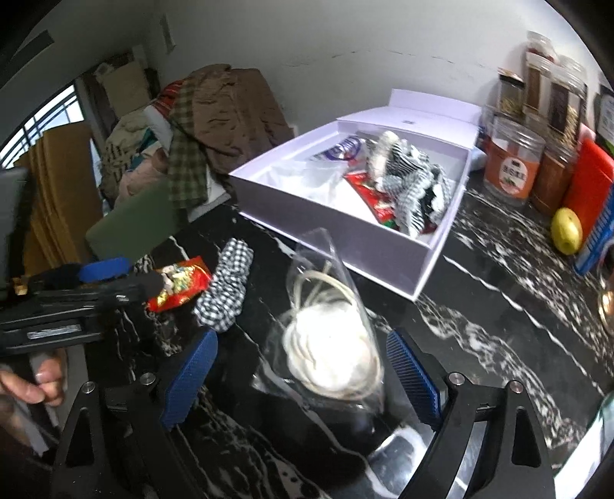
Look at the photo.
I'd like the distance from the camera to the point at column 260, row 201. Estimated at 23.7 cm.
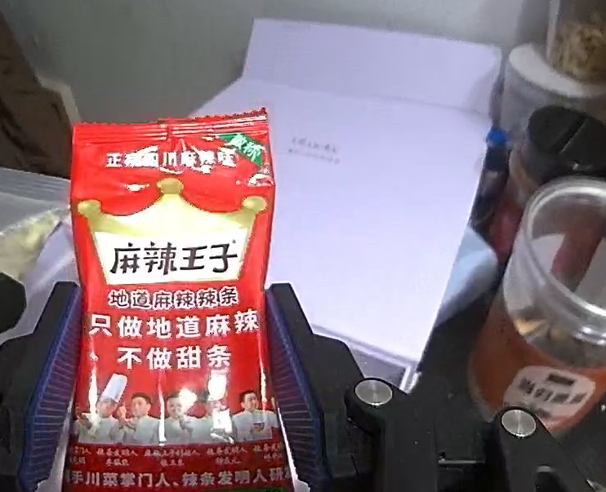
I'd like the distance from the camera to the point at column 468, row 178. Estimated at 30.3 cm.
